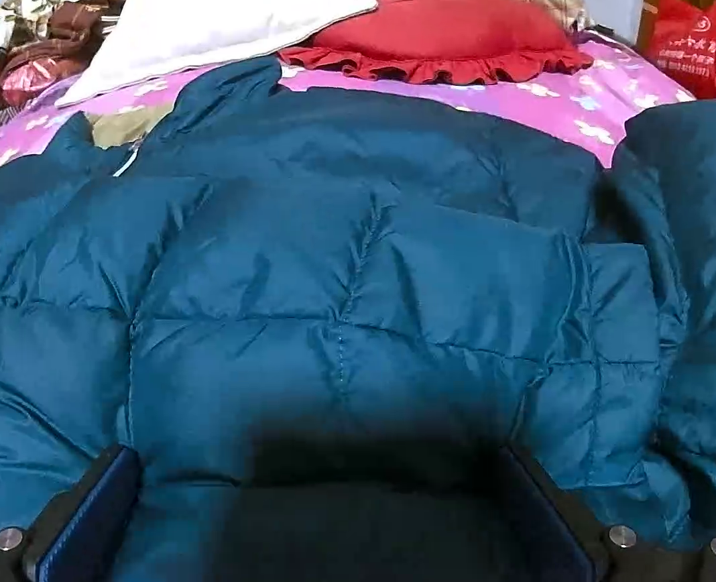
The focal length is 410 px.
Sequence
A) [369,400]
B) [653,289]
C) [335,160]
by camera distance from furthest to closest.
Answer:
[335,160] > [653,289] > [369,400]

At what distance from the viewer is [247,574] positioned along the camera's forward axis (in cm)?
7.4

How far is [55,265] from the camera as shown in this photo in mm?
122

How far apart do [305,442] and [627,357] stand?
0.101 metres

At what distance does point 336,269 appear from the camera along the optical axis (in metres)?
0.120

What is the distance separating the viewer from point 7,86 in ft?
1.577

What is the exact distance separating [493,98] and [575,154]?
0.509 ft

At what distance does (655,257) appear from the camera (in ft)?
0.421

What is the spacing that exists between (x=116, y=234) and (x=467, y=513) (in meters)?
0.144

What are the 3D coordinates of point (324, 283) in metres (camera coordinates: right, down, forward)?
(-0.010, -0.002, 0.117)

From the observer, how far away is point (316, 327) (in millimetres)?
110

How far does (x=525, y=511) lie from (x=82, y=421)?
123 millimetres

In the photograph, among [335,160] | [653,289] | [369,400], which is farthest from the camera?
[335,160]

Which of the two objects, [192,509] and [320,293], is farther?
[320,293]

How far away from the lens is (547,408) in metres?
0.105

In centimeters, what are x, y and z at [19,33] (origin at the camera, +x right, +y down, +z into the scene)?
(-63.0, -53.9, 48.1)

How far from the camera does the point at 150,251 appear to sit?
5.03 inches

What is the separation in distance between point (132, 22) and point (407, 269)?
0.632m

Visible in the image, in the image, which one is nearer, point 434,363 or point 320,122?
point 434,363

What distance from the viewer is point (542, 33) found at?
0.439 metres

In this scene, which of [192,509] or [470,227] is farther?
[470,227]

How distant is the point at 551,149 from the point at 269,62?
0.196m

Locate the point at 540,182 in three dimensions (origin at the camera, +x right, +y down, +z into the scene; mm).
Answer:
(92, -56, 189)
